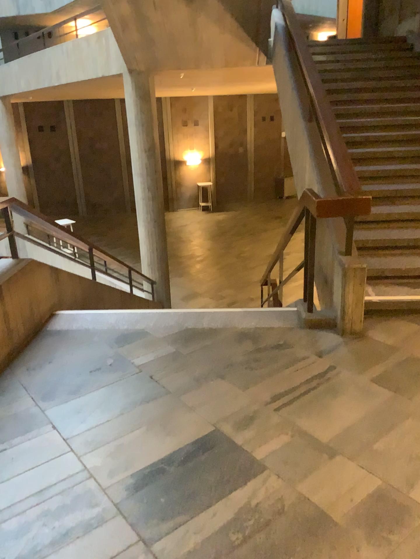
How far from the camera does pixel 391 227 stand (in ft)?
13.2

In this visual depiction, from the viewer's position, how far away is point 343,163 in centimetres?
324

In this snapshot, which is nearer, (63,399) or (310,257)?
(63,399)

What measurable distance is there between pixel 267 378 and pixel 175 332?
861 millimetres

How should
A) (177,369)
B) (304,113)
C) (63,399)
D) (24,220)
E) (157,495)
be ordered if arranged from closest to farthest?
(157,495), (63,399), (177,369), (24,220), (304,113)

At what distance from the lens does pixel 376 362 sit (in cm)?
278

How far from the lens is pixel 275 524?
5.65ft

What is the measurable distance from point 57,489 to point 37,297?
69.0 inches

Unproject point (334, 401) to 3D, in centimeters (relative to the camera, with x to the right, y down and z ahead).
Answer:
(66, 67, 243)

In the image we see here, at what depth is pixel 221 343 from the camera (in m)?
3.12

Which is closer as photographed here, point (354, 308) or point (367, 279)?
point (354, 308)

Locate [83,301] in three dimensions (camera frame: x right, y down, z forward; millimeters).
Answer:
(-1112, 247, 4102)

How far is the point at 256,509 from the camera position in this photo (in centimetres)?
179

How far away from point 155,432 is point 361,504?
3.17 feet

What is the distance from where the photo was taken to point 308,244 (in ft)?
10.4

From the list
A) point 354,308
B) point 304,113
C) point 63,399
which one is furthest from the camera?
point 304,113

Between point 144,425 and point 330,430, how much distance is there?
2.95 ft

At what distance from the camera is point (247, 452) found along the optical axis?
210 centimetres

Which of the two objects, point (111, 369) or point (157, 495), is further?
point (111, 369)

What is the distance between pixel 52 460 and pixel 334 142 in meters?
2.81

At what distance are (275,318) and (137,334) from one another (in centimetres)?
100

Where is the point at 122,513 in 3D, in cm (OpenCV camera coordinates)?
(-33, 93, 179)

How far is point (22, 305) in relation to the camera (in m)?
3.14
